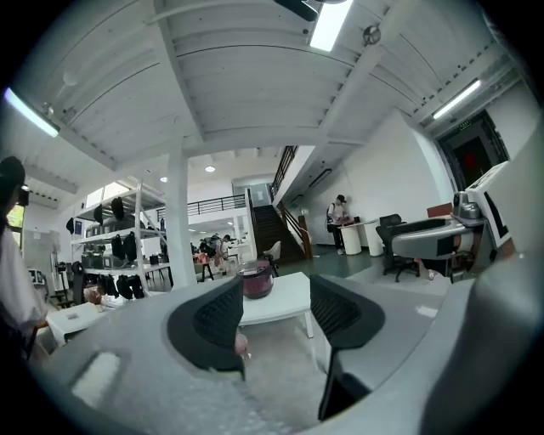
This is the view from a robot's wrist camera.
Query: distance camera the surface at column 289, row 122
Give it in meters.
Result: 1.815 m
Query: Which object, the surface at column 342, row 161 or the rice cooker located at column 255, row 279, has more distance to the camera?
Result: the surface at column 342, row 161
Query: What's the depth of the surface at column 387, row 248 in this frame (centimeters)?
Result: 163.4 cm
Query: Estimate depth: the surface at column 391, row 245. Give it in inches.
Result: 59.8 in
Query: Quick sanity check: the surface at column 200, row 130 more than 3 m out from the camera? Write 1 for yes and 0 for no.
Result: 0
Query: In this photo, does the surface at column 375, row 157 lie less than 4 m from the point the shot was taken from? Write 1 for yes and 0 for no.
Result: 1
